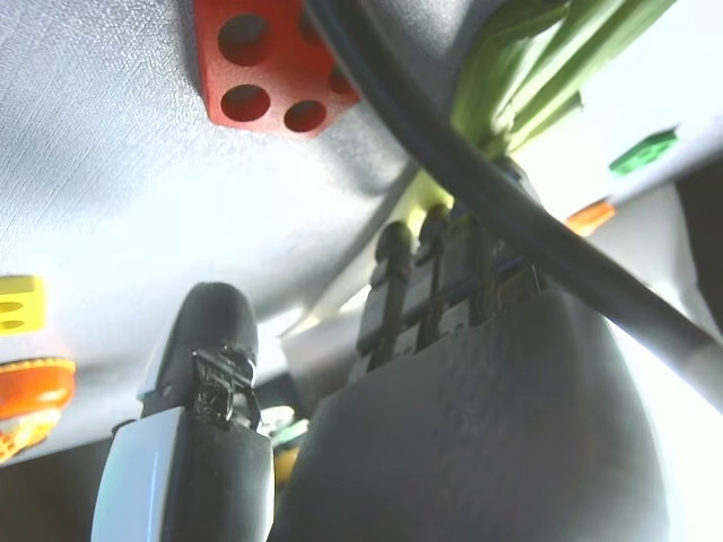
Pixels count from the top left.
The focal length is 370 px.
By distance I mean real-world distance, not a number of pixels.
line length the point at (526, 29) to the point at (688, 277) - 24 inches
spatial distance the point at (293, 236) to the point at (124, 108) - 4 inches
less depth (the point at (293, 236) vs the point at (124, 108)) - The point at (124, 108)
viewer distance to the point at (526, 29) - 4 inches
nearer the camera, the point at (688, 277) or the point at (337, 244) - The point at (337, 244)
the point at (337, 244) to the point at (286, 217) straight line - 2 inches
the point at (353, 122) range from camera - 5 inches
